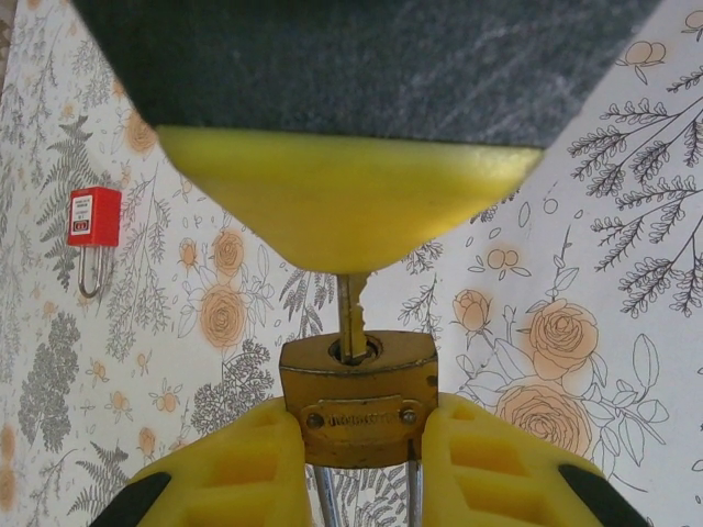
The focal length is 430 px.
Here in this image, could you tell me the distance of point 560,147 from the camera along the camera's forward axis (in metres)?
0.185

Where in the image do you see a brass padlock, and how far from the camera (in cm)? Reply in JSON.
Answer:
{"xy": [357, 395], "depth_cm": 7.7}

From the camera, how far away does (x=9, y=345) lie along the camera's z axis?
16.51 inches

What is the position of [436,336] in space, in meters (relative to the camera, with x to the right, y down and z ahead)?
(0.039, 0.035, 0.207)

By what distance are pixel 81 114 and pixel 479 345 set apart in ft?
1.301

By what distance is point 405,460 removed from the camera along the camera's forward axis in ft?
0.277

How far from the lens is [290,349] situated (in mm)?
82

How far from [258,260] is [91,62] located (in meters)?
0.277

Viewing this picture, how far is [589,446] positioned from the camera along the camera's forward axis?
172 millimetres

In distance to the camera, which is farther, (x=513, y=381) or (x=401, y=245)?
(x=513, y=381)

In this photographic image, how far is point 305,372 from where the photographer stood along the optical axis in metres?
0.077

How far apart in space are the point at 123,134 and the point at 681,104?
369mm

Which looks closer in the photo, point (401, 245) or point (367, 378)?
point (401, 245)

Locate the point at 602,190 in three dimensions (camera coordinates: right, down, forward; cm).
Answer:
(10.3, -3.1, 17.6)

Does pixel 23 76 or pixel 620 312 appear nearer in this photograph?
pixel 620 312

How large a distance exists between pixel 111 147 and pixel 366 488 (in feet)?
1.078

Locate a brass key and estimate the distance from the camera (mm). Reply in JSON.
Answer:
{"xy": [352, 313], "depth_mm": 75}

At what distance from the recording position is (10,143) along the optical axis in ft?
1.476

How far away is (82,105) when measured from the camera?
38.3 cm

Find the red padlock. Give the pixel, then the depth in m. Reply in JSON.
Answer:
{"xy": [93, 216], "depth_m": 0.327}
